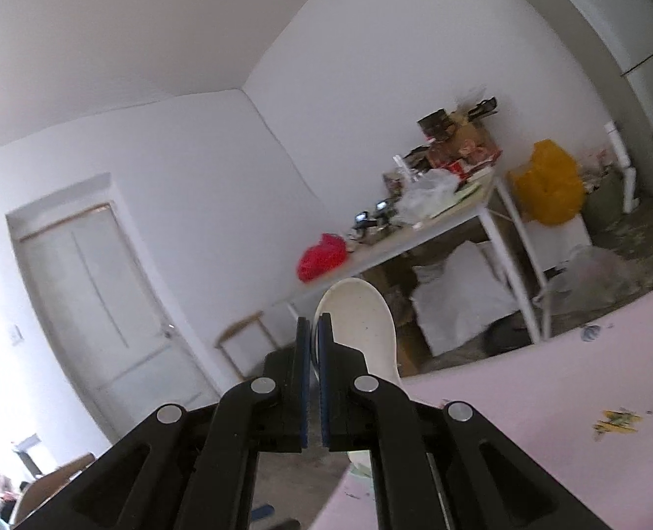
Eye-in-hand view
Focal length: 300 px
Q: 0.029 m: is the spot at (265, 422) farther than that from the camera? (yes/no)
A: yes
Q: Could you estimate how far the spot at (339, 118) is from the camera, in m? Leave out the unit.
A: 2.30
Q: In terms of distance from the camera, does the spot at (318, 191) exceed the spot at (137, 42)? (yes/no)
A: yes
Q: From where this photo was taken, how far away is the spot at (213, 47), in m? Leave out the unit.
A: 1.95
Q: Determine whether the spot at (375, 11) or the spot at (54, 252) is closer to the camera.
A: spot at (54, 252)
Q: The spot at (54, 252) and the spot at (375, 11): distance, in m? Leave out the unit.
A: 2.91
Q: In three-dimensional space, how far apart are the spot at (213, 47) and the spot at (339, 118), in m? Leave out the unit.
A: 1.29
